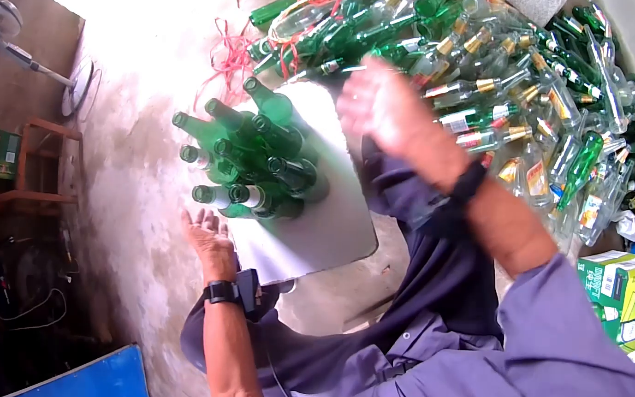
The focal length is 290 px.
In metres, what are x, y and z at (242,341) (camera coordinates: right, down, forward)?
(-0.118, 0.215, 0.383)

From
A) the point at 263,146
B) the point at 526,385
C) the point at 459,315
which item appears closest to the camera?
the point at 526,385

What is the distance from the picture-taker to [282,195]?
1.642 ft

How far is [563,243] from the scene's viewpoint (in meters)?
0.607

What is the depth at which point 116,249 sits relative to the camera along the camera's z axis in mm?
1033

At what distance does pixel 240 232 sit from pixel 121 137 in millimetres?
929

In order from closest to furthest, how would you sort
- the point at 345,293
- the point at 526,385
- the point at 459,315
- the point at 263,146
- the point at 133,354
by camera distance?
1. the point at 526,385
2. the point at 459,315
3. the point at 263,146
4. the point at 345,293
5. the point at 133,354

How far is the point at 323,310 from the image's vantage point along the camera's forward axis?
2.726 ft

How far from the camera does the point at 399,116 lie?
0.288 meters

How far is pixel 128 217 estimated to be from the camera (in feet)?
3.355

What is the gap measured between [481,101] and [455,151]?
61.2cm

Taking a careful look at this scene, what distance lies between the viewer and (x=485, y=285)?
34.7 centimetres

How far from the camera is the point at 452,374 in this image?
26.5 cm

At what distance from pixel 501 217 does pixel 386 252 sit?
0.559 meters

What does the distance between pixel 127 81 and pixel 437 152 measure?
1.472 metres

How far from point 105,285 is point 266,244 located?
98.3 centimetres

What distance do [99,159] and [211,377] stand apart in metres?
1.297

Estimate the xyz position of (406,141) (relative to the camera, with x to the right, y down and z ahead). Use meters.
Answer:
(0.095, -0.062, 0.290)

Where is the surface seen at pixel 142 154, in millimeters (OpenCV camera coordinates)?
(-753, -184, 1037)

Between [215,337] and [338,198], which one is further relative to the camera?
[338,198]

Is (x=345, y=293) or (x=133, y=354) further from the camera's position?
(x=133, y=354)

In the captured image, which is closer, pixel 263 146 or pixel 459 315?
pixel 459 315

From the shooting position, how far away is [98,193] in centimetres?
108.6
